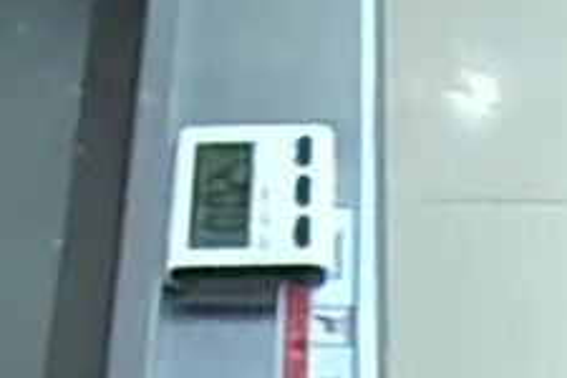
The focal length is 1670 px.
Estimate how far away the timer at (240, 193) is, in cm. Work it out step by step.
Opposite edges: (170, 202), (335, 202)
Actual span ~ 6.6 cm
Span in pixels = 335 - 170 = 165 px
Distance = focal length * actual span / span in pixels = 1670 * 6.6 / 165 = 66.8 cm
